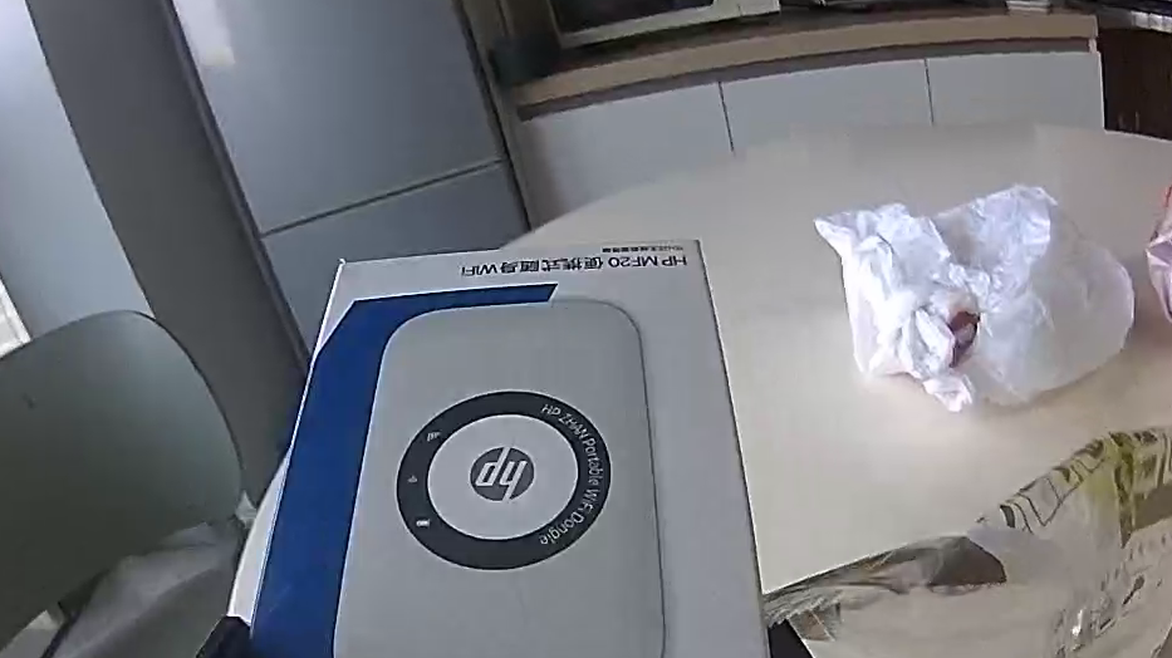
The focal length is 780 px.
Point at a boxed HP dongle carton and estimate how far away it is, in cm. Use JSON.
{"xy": [511, 644], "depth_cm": 10.3}
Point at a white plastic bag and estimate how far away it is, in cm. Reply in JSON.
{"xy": [992, 298], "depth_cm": 24.5}
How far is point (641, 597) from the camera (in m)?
0.104
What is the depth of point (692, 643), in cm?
9.9
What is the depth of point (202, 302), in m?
1.484
